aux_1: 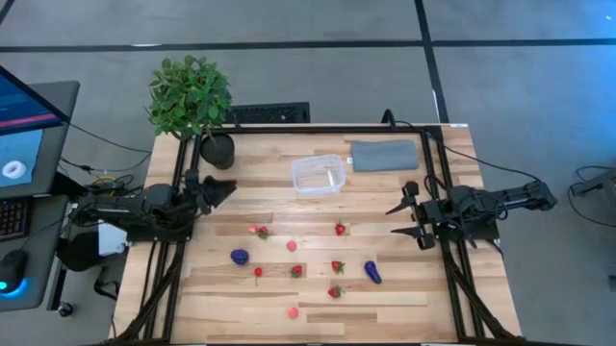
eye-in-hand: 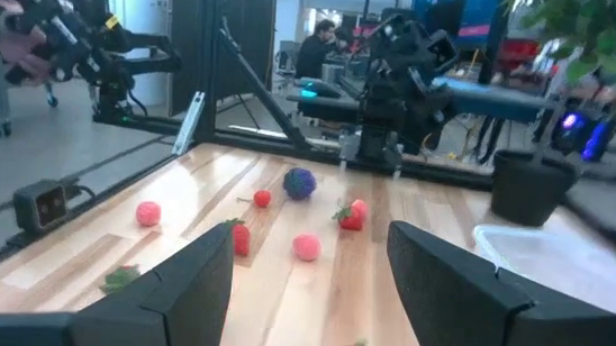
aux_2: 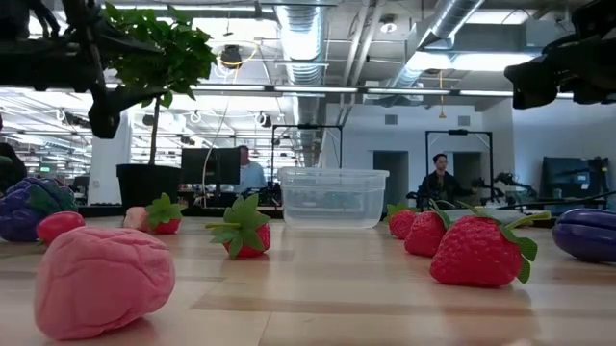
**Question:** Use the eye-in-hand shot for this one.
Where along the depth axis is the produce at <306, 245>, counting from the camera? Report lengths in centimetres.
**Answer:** 42.1 centimeters

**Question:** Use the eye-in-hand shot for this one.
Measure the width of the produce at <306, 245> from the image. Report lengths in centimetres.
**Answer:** 3.3 centimeters

